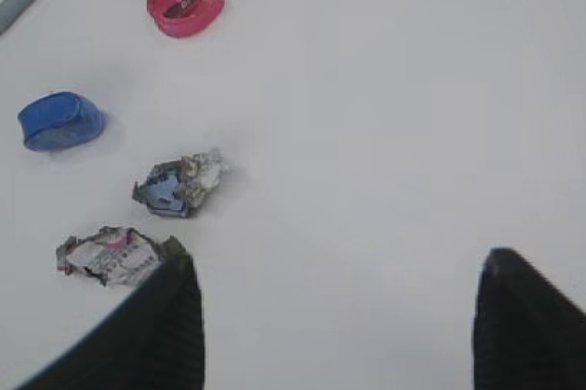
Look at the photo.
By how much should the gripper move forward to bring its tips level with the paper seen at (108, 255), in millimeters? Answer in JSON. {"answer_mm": 201}
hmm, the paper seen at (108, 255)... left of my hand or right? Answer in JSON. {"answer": "left"}
